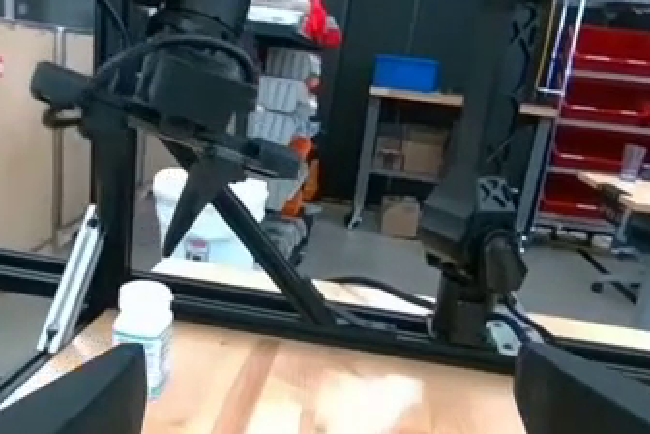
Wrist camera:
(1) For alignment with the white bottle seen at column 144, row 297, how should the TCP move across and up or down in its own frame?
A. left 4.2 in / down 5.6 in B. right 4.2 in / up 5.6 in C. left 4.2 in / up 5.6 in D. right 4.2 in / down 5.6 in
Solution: A. left 4.2 in / down 5.6 in
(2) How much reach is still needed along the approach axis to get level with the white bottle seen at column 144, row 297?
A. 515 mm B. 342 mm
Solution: B. 342 mm
